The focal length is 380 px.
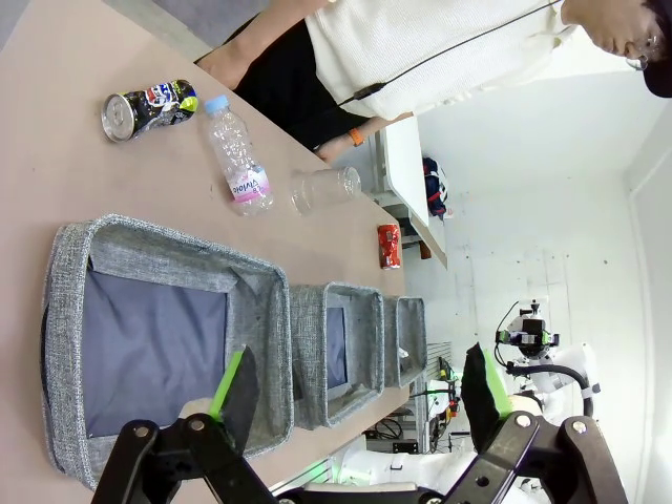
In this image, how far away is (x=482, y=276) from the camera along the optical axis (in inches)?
138.91

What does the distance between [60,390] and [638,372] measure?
3944 millimetres

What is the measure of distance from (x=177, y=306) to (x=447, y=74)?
0.63m

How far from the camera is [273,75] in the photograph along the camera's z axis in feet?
2.35

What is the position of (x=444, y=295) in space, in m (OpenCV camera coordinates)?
(1.026, 0.376, 3.693)

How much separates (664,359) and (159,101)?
373.6cm

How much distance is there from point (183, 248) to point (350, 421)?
572 millimetres

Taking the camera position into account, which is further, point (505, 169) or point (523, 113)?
point (505, 169)

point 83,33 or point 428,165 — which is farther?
point 428,165

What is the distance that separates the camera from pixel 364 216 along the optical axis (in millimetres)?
991

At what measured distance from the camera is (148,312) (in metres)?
0.36

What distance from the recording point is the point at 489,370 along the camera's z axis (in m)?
0.12

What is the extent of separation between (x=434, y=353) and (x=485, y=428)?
2.35 meters

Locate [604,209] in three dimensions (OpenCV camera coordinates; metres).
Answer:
(2.492, -0.459, 2.998)

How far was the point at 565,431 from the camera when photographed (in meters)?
0.09

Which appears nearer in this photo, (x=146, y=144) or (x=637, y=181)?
(x=146, y=144)

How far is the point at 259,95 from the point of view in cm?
75.4

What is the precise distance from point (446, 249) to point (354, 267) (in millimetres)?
3014

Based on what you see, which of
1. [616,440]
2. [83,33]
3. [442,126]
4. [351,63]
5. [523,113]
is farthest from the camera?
[616,440]

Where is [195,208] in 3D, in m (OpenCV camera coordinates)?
(-0.182, -0.062, 0.450)

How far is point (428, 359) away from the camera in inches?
85.74

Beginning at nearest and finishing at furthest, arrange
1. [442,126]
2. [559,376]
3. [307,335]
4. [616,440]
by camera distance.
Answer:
[307,335] < [559,376] < [442,126] < [616,440]

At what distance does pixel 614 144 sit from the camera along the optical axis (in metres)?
2.31
